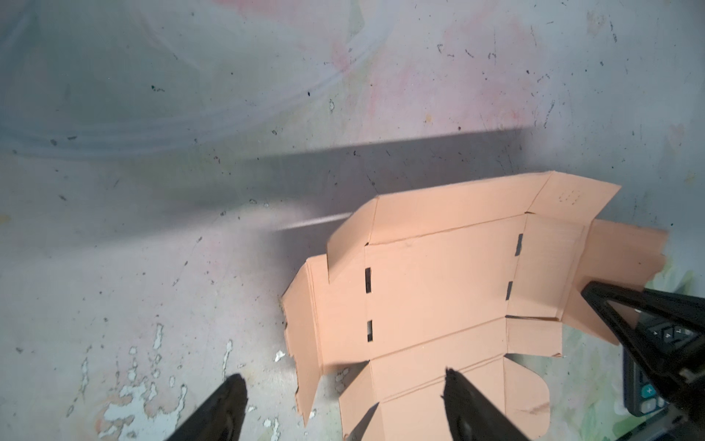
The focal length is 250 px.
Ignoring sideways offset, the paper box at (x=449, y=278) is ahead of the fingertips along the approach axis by 4.5 inches.
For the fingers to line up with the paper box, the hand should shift 3.6 inches to the right.
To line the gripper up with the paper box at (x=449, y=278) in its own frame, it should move 3.6 inches to the right and 1.6 inches down.
